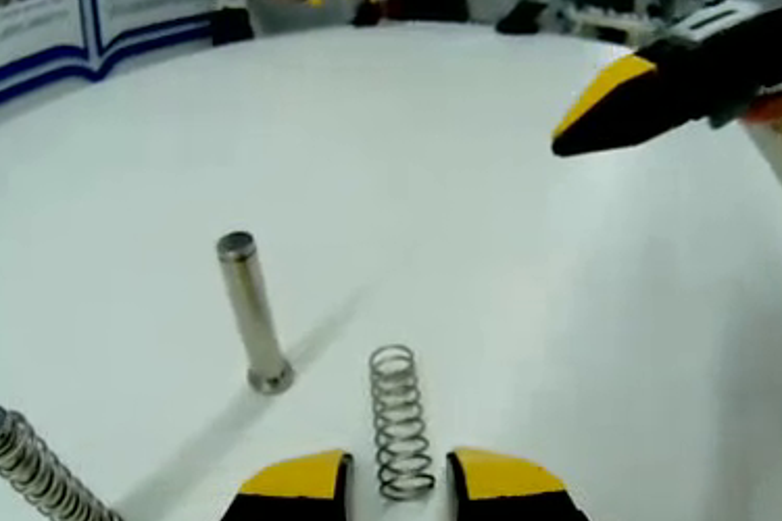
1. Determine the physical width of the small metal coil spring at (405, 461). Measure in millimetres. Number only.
16
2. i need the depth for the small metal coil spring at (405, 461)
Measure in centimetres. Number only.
12
